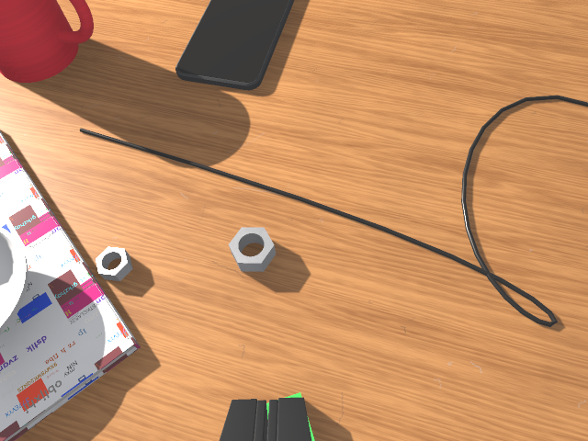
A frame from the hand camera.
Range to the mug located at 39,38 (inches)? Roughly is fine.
15
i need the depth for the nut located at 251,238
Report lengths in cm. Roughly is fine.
32
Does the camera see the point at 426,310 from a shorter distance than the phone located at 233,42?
yep
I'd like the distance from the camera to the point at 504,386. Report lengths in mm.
276
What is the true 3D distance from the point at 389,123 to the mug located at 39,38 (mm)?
285
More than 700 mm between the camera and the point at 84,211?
nope
